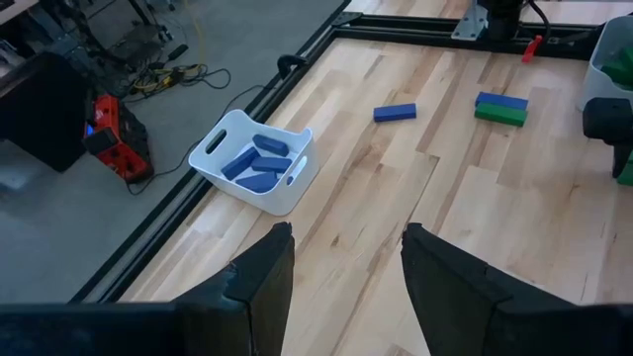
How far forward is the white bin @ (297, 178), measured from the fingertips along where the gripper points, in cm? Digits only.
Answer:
37.8
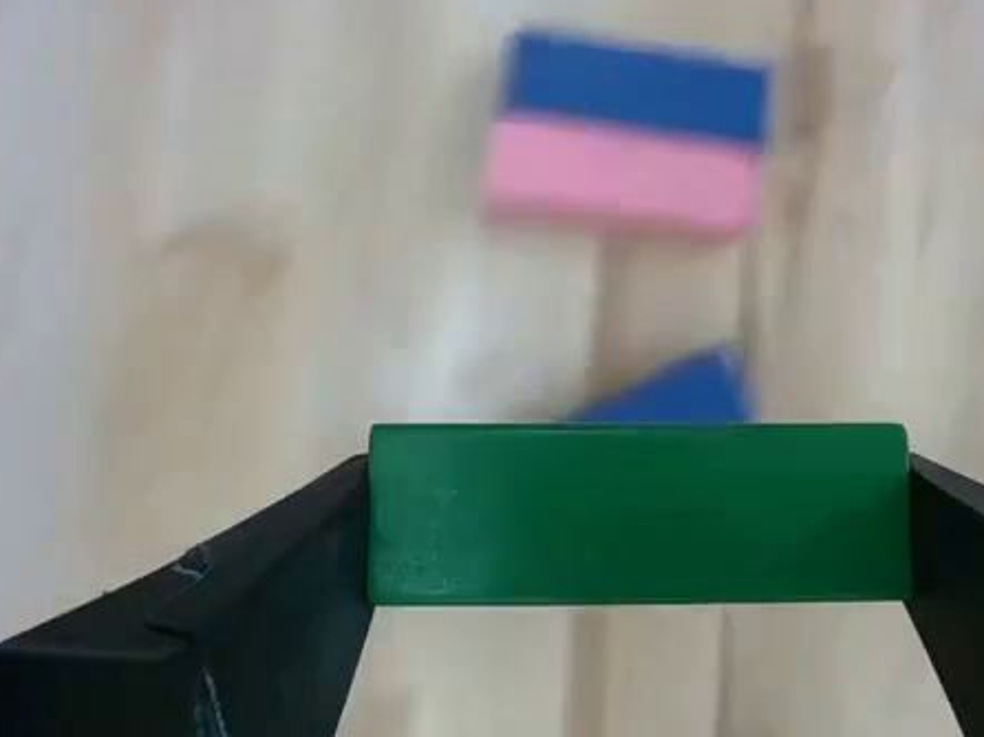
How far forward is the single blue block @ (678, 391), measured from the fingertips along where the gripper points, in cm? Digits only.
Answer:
8.6
